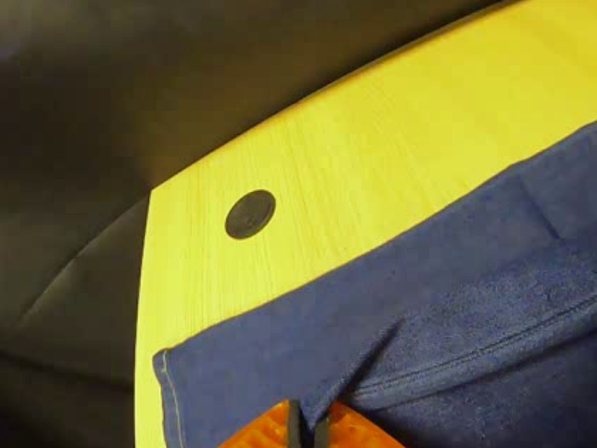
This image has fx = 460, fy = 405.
* **the surface at <410, 206>/the surface at <176, 189> farther from lens:** the surface at <176, 189>
* **the surface at <253, 286> range from camera:** 32.5 cm
* **sensor-to-surface at <407, 140> distance:** 33.3 cm
* **the surface at <95, 53> camera range:** 36.9 cm
* **the surface at <481, 123> or the surface at <151, 289> farther away:** the surface at <151, 289>
